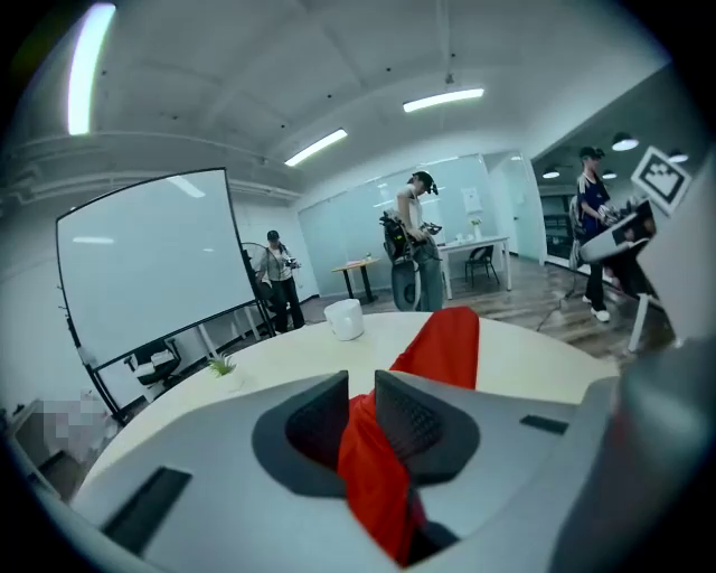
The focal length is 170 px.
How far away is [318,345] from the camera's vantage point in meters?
0.453

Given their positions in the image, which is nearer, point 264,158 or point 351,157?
point 264,158

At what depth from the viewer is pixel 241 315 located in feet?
8.830

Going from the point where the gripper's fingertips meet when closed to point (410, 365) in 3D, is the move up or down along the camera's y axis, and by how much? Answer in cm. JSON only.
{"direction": "down", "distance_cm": 7.8}

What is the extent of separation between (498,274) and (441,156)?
253.6 centimetres

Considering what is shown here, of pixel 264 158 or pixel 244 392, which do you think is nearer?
pixel 244 392

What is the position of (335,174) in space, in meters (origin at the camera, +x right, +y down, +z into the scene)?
(-0.538, -2.650, 3.442)

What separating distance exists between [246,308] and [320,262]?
224.6 cm

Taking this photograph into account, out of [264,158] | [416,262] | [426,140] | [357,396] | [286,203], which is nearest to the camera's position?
[357,396]

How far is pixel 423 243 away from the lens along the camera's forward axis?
49.19 inches

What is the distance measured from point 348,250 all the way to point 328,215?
38.77 inches

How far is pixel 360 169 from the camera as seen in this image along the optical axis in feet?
10.576

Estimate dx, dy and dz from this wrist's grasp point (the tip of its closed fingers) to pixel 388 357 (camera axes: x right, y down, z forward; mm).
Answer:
(54, 89, 219)

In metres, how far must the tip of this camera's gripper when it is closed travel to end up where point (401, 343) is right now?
0.282

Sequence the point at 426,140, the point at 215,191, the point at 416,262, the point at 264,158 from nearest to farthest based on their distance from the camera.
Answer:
the point at 215,191 < the point at 416,262 < the point at 264,158 < the point at 426,140

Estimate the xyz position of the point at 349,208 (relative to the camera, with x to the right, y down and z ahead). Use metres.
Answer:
(-0.196, -1.795, 3.575)

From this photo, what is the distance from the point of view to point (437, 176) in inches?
107.65

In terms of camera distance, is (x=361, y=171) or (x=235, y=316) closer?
(x=235, y=316)

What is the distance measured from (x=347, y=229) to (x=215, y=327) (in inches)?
128.17

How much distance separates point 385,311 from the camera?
2513 millimetres

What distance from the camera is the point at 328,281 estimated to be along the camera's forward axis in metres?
4.361

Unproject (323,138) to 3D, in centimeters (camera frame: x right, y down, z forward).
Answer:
(-53.8, -235.0, 208.8)

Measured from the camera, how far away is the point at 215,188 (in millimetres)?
742

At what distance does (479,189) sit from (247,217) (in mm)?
4671

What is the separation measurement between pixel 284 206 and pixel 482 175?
4.500m

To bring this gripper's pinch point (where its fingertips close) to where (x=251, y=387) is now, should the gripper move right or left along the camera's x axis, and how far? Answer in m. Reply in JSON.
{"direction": "left", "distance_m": 0.248}

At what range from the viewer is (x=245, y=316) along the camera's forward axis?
108.75 inches
